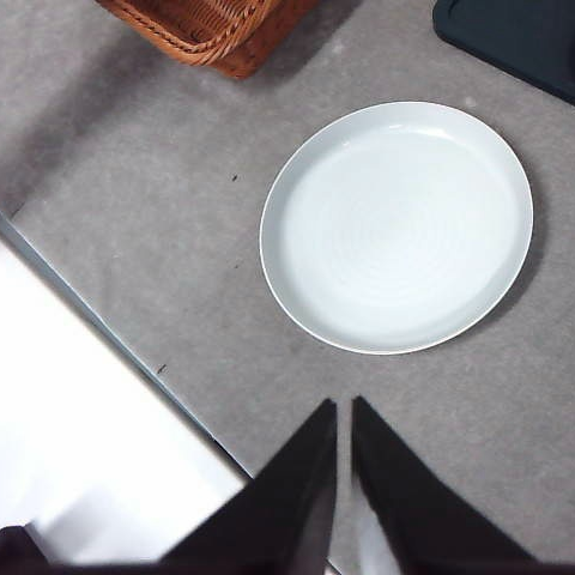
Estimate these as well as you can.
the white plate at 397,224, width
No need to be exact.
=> About 18cm.
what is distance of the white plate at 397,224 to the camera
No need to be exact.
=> About 38cm.
